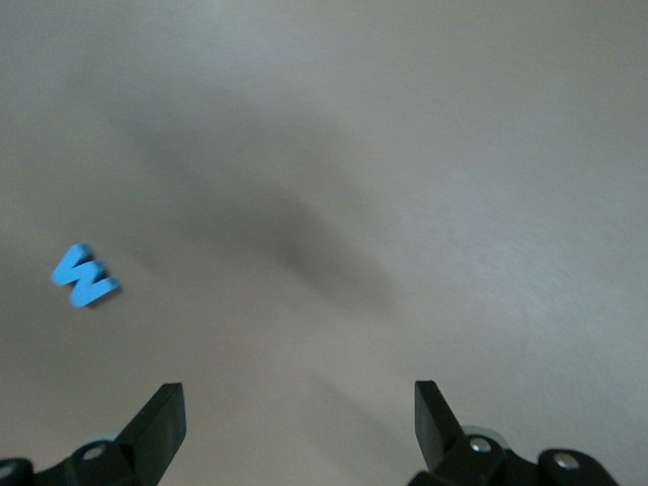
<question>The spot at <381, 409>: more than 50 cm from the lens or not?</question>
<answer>No</answer>
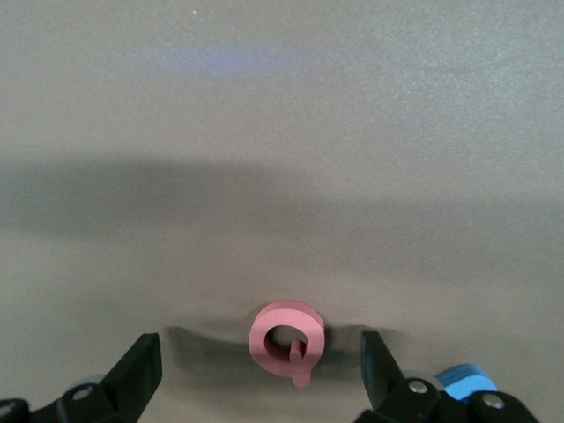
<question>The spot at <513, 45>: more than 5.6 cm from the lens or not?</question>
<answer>Yes</answer>
